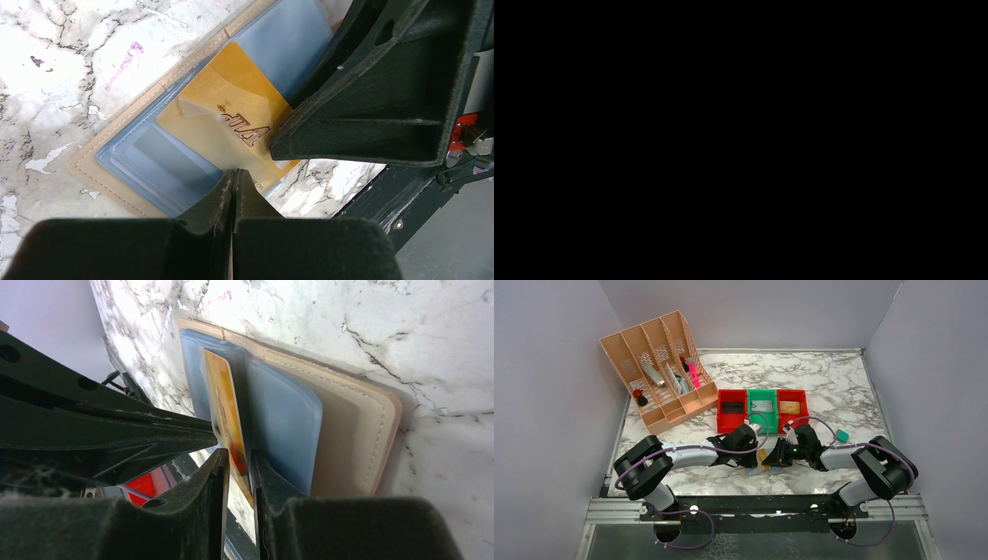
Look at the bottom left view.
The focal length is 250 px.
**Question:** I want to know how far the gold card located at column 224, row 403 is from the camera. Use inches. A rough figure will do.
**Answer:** About 5 inches.

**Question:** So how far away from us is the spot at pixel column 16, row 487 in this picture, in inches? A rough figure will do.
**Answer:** About 5 inches.

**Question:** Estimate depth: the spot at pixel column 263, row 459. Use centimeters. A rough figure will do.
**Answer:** About 12 centimeters.

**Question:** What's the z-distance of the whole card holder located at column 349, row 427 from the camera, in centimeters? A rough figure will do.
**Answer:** About 9 centimeters.

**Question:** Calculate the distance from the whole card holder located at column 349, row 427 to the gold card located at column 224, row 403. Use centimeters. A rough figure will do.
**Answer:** About 7 centimeters.

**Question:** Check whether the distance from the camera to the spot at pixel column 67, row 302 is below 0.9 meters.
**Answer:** Yes.

